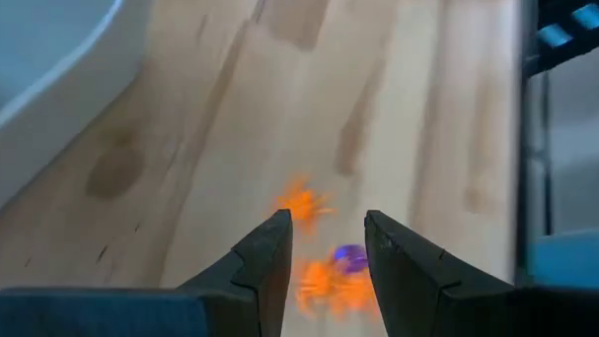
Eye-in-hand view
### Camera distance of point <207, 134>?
0.156 m or so.

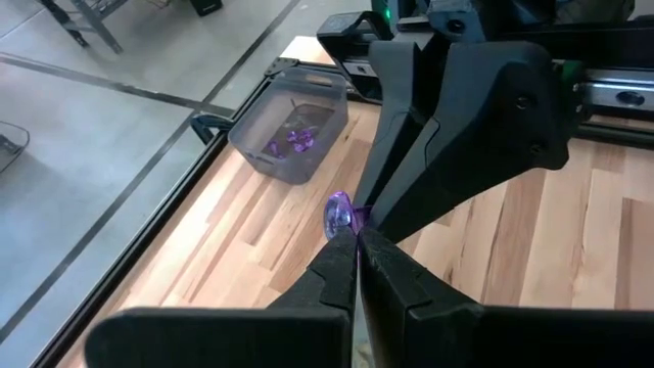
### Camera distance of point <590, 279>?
0.381 m or so.

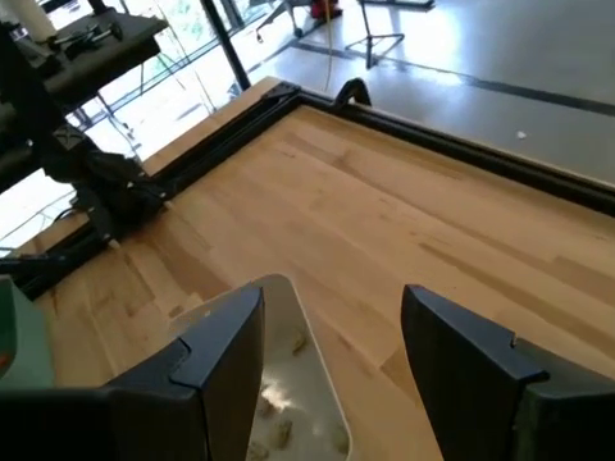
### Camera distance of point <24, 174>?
0.952 m or so.

